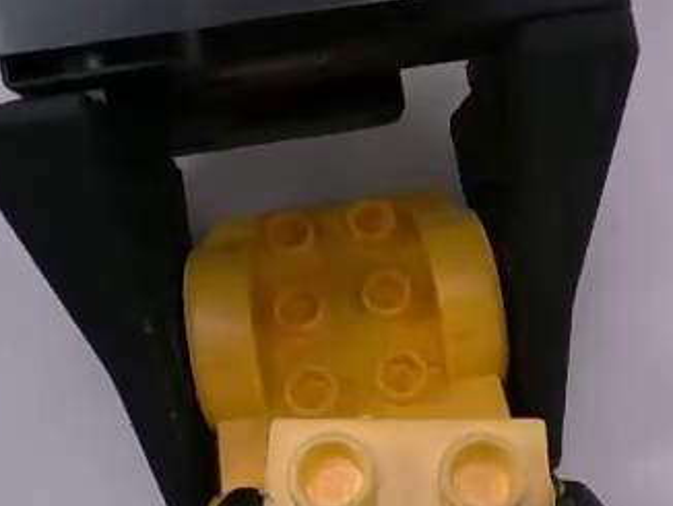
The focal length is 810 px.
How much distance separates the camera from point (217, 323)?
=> Approx. 119 millimetres
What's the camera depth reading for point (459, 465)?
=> Approx. 90 millimetres
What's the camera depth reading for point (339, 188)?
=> Approx. 194 millimetres
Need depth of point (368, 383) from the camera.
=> Approx. 117 millimetres
